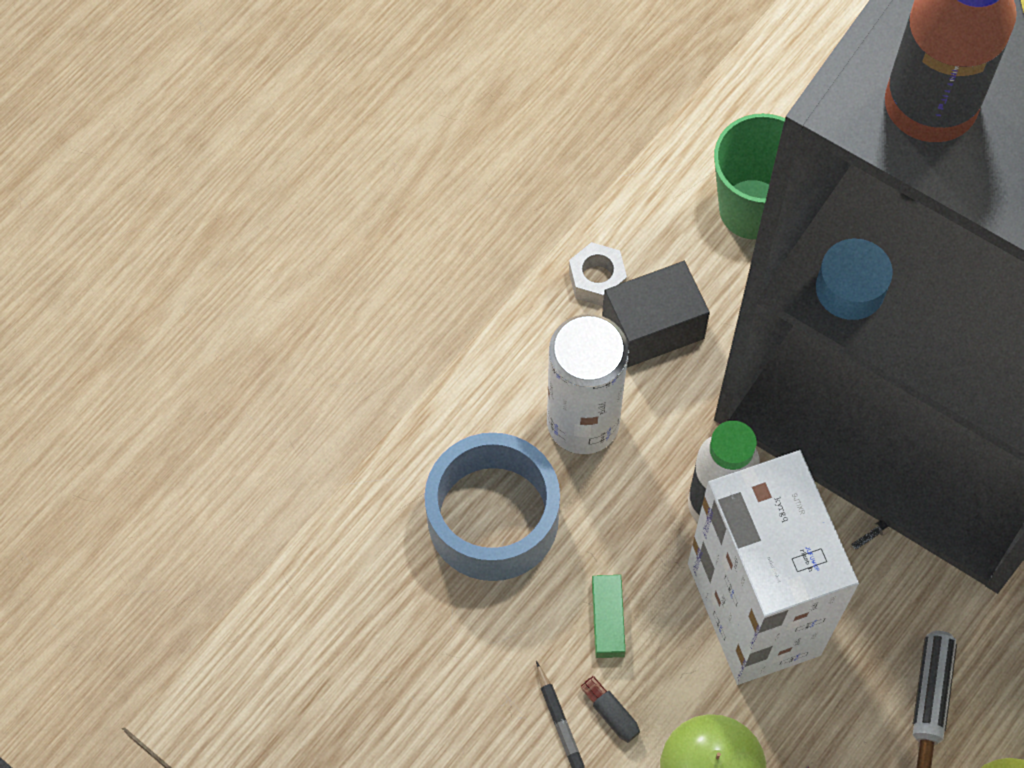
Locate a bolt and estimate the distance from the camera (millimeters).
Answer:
(871, 535), 1388 millimeters

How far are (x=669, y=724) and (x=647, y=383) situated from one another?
25.4cm

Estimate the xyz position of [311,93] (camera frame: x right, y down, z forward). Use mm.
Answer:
(-254, -368, 2487)

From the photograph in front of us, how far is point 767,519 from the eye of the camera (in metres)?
1.221

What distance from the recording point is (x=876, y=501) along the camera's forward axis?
4.575ft

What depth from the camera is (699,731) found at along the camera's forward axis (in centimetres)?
128.1

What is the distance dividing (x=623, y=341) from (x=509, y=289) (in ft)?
3.521

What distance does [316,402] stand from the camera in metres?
2.321

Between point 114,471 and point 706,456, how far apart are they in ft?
3.742

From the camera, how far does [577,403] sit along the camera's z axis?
1.330 metres

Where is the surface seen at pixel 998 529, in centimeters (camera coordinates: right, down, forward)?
(34.4, 10.3, 138.6)

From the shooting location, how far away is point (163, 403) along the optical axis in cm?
232.2

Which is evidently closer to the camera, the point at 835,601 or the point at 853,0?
the point at 835,601

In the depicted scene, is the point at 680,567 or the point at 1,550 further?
the point at 1,550

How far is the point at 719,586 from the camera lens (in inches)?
51.32

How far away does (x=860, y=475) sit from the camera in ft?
4.601

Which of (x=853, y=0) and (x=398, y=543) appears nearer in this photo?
(x=398, y=543)

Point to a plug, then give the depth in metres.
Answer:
(611, 710), 1.333 metres

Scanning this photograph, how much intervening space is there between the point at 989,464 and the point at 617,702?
321 millimetres
